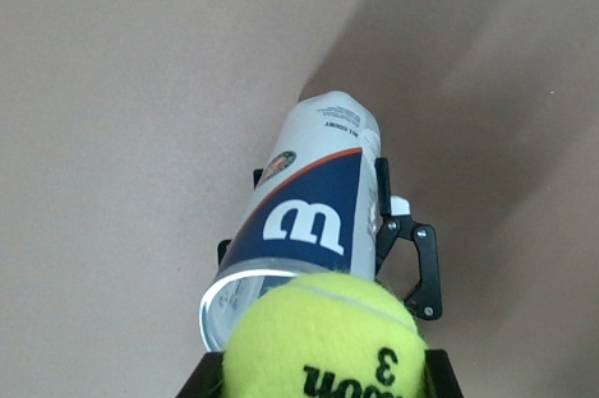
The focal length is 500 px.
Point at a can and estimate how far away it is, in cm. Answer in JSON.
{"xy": [310, 217], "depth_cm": 20.9}
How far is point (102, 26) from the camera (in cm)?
34.5
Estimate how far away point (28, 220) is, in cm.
42.8
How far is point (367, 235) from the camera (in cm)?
22.8
